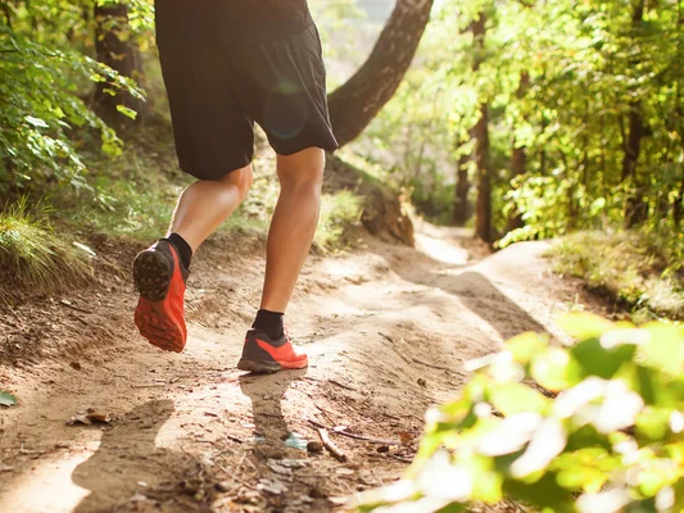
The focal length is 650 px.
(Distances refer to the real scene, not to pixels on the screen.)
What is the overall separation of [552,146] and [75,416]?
9799mm

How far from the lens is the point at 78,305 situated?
2878 mm

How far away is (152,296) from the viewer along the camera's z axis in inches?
82.2

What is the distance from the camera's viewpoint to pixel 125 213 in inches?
166

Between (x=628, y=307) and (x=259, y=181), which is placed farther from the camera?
(x=259, y=181)

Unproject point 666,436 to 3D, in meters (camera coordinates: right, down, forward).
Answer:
(0.43, 0.24, 0.86)

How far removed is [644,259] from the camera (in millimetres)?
5794

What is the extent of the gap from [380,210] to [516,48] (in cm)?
263

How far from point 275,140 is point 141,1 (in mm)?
2068

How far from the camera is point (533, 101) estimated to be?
27.5 ft

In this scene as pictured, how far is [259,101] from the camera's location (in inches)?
89.6

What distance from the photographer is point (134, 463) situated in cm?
152

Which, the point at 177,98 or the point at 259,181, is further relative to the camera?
the point at 259,181

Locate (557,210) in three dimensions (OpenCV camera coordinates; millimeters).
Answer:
(2922, -618, 8828)

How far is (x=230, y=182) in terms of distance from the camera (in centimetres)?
245

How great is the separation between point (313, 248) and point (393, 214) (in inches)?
119

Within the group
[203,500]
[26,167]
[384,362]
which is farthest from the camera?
[26,167]

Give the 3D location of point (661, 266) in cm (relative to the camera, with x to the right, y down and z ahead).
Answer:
(282, 8, 576)

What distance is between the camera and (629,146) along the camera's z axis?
27.2ft

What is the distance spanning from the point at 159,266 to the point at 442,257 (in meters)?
8.73

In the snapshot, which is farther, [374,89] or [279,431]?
[374,89]

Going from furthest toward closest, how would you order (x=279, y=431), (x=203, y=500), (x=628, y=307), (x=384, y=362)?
1. (x=628, y=307)
2. (x=384, y=362)
3. (x=279, y=431)
4. (x=203, y=500)

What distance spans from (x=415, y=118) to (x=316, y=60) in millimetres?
20237
